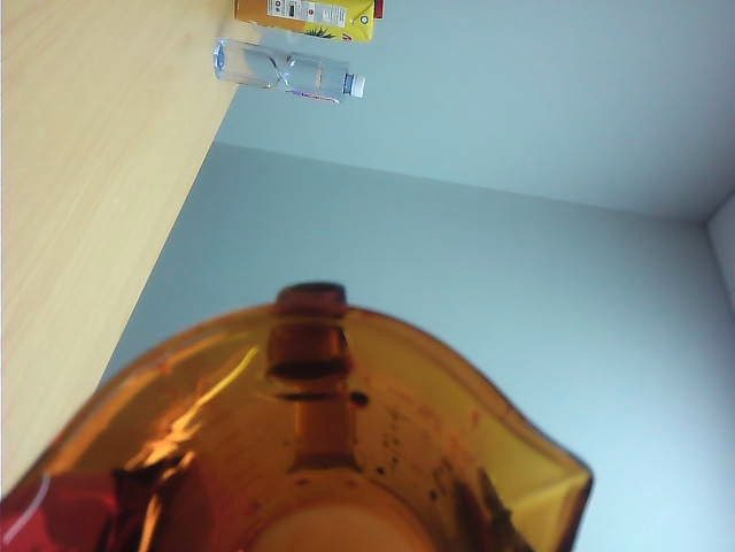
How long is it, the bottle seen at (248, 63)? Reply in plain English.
close to 234 mm
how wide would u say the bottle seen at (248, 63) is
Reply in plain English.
My estimate is 56 mm.
